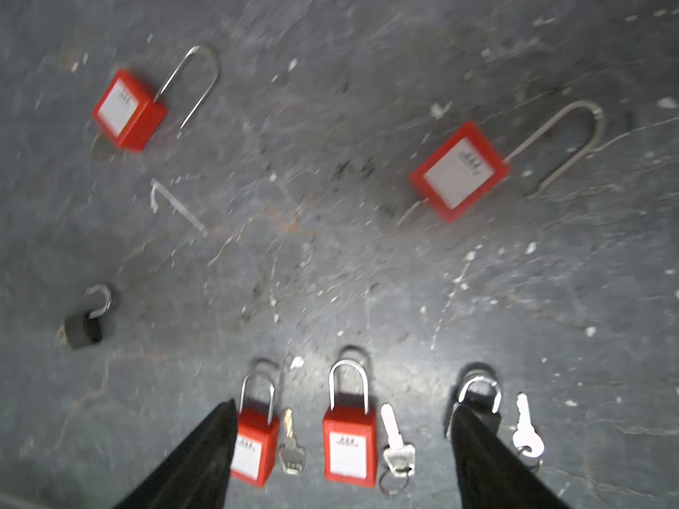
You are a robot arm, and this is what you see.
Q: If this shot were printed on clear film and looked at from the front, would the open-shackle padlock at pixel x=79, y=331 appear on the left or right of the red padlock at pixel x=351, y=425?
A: left
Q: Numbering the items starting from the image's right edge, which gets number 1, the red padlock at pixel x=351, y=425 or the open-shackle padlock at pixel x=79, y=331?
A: the red padlock
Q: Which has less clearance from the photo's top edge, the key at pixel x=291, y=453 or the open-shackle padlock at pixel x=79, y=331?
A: the open-shackle padlock
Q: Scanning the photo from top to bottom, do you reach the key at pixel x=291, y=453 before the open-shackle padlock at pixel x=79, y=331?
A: no
